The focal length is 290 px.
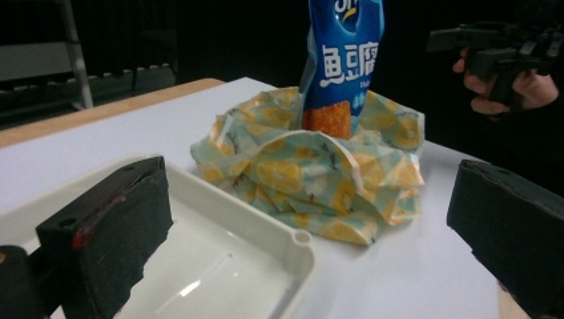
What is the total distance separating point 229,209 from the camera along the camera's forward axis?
25.2 cm

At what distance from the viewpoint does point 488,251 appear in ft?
0.248

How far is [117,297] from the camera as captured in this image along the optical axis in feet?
0.214

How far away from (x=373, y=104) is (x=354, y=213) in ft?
0.635

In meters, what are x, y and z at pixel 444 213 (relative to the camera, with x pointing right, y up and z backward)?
(0.191, -0.063, -0.337)

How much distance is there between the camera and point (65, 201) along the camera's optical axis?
0.235 meters

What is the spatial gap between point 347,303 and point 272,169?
125mm

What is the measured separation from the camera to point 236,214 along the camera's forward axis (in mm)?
251

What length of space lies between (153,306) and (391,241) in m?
0.219

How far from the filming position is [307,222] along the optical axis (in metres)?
0.275

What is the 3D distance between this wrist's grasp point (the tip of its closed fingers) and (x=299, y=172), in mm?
137

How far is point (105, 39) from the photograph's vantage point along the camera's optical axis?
201.3cm

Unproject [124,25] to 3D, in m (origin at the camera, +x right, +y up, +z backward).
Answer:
(-1.141, 0.969, -2.071)

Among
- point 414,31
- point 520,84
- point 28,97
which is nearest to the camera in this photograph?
point 520,84

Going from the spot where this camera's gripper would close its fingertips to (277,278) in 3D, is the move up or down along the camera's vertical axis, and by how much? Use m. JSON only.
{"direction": "down", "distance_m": 0.087}

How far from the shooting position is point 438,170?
0.424 meters

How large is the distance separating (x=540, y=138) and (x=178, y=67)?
1.440 metres

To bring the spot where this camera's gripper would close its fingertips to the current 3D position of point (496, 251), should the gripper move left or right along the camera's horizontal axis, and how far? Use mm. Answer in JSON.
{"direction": "right", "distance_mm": 46}

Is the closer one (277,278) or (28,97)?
(277,278)

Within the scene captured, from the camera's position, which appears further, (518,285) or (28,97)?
(28,97)

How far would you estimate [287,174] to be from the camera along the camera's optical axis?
252 millimetres

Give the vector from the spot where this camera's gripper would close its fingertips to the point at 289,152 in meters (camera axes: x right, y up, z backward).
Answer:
(-0.003, 0.014, -0.147)

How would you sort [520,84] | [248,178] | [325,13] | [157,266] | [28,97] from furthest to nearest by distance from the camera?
1. [28,97]
2. [520,84]
3. [248,178]
4. [325,13]
5. [157,266]

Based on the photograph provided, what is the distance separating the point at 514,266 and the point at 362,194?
0.181 metres

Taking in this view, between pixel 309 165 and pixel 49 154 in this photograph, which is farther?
pixel 49 154

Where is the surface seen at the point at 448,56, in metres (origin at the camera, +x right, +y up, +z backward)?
(0.315, 0.196, -0.542)

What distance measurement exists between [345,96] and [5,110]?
198.2cm
